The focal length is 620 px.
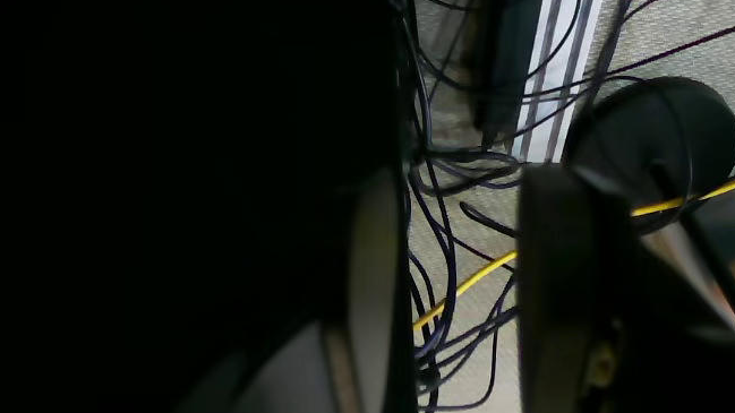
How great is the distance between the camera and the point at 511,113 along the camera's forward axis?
2.148 feet

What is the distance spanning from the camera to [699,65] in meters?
0.651

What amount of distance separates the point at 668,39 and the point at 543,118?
158mm

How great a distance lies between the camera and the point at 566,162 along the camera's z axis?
2.352ft

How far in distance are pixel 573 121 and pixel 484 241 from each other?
196 mm

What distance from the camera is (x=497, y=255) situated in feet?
2.603

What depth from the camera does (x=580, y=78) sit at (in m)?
0.638

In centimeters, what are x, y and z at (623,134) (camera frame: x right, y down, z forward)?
(29.6, -8.5, 68.1)

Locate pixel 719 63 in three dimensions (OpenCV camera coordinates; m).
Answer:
(0.397, -0.163, 0.650)

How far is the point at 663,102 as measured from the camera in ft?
2.199

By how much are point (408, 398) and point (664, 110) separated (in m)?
0.568

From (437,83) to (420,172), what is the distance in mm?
107

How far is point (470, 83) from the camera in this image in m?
0.660

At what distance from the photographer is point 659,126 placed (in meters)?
0.682

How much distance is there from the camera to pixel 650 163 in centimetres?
69.7

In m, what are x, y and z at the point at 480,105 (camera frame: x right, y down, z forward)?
(0.124, -0.108, 0.659)

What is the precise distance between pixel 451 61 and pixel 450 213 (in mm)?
199

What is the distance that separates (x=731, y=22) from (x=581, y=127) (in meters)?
0.191
